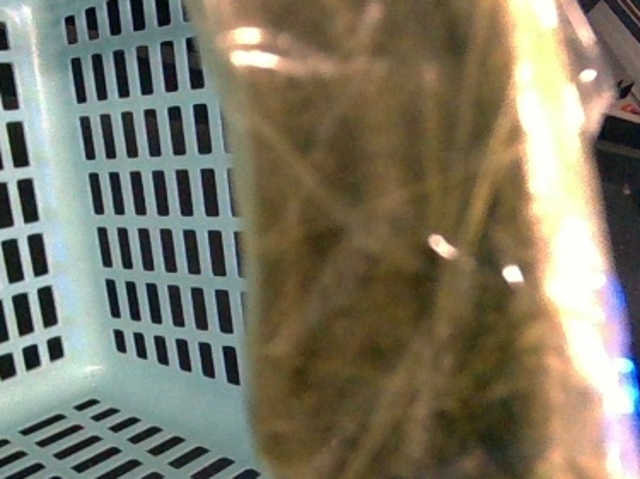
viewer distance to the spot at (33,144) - 31.2cm
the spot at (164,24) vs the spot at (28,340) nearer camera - the spot at (164,24)
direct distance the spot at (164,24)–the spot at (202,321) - 12.3cm
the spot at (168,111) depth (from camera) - 28.2cm
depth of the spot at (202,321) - 29.3cm
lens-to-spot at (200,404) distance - 29.1cm
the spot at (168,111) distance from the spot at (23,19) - 8.4cm
